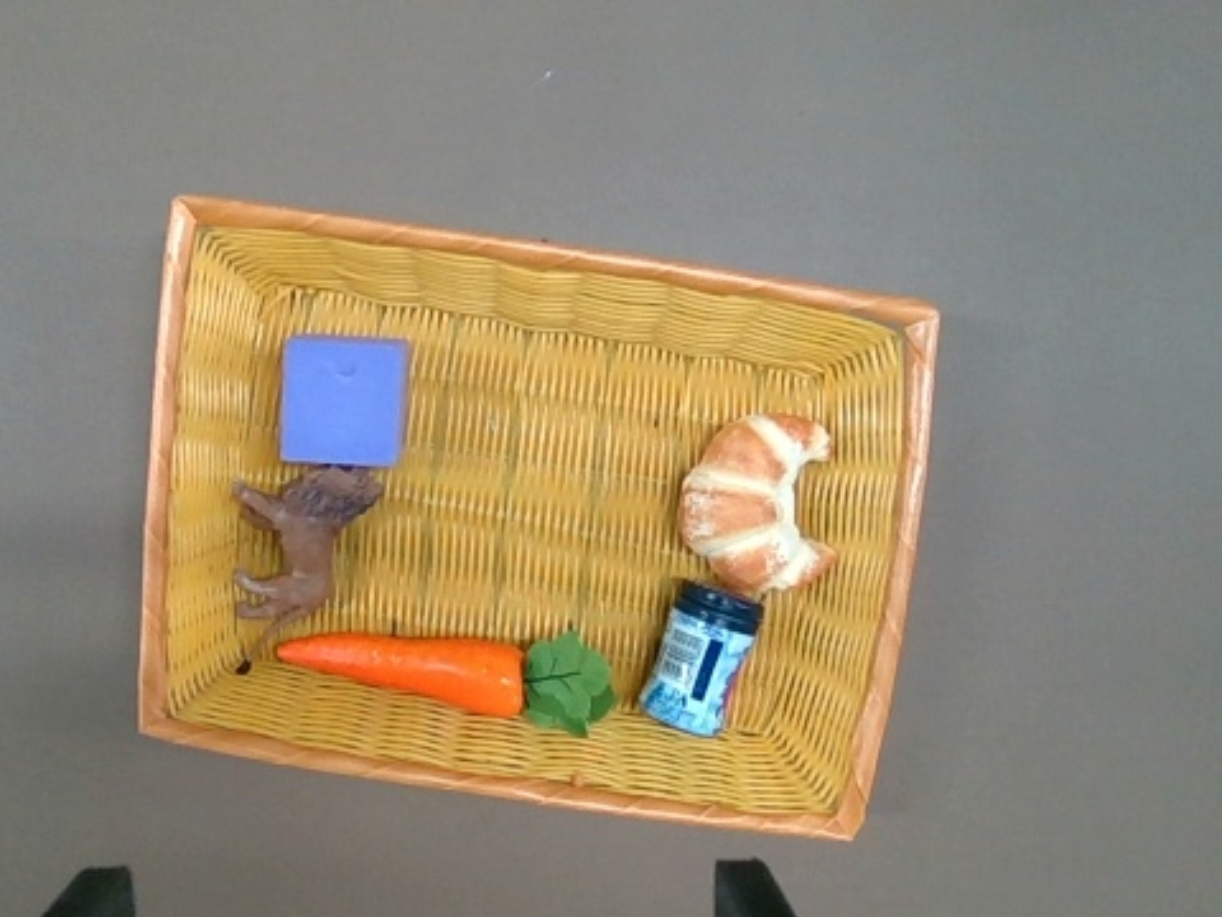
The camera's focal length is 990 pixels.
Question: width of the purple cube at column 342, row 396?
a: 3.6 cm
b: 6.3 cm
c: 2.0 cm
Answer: b: 6.3 cm

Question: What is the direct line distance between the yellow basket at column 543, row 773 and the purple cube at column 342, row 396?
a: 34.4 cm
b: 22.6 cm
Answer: b: 22.6 cm

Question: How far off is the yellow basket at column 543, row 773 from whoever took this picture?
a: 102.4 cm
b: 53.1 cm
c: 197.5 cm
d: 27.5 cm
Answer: b: 53.1 cm

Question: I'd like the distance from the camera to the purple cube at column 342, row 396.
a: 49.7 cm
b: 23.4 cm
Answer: a: 49.7 cm

